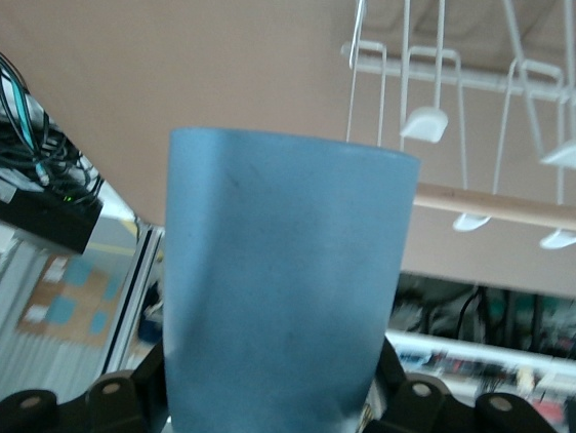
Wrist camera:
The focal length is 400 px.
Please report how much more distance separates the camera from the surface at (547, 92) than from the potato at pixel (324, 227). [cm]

not found

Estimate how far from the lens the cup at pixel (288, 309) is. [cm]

11.4 centimetres

